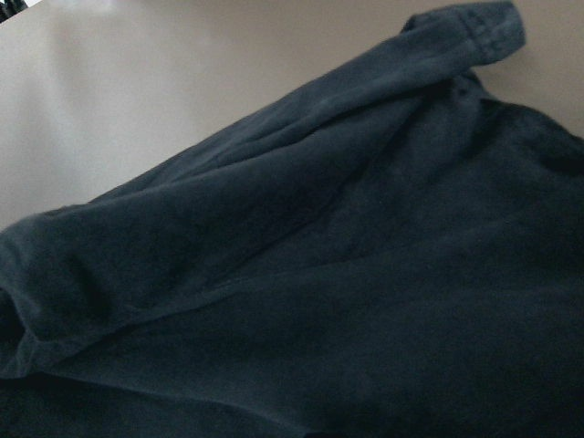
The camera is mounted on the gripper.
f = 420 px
1. Which one is farther, camera-wise: point <0, 200> or point <349, 353>?
a: point <349, 353>
b: point <0, 200>
b: point <0, 200>
2. Which one is farther, camera-wise: point <499, 341> or point <301, 208>?
a: point <499, 341>
b: point <301, 208>
b: point <301, 208>
3. Tell me how far it is between point <250, 156> and point <499, 341>.
a: 150 millimeters
b: 292 millimeters
c: 77 millimeters
d: 40 millimeters
a: 150 millimeters
